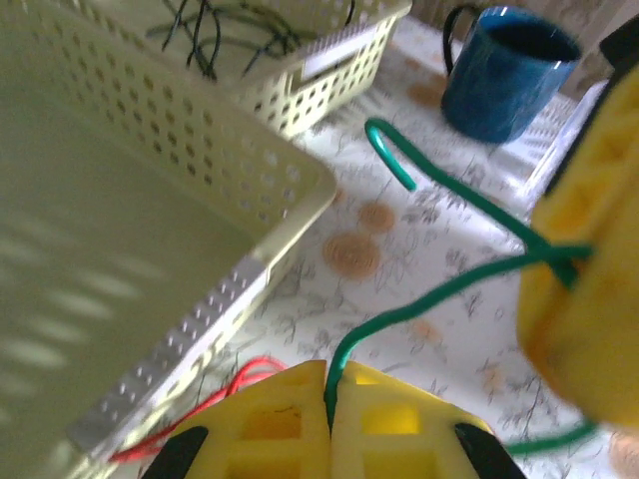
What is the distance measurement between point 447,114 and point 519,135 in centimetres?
7.0

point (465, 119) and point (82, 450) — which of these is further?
point (465, 119)

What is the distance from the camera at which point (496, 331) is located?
0.25 m

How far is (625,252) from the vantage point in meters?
0.05

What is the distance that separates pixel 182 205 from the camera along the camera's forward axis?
0.26m

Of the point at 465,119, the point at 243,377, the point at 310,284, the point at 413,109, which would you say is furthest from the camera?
the point at 413,109

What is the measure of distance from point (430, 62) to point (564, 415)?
36.3 centimetres

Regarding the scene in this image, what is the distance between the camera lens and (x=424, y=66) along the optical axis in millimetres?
421

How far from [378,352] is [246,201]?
11.8 cm

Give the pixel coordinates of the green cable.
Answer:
[394,315]

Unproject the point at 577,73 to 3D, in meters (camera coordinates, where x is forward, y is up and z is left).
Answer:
(0.461, 0.200, -0.305)

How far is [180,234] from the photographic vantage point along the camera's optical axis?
24.4 centimetres

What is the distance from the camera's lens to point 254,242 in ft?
0.82

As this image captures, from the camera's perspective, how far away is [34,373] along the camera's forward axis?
0.610 feet

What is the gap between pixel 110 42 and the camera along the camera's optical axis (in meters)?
0.21

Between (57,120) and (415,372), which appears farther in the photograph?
(57,120)

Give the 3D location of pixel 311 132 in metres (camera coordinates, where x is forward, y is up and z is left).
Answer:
(0.327, 0.091, 0.010)

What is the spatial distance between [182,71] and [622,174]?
21.1cm
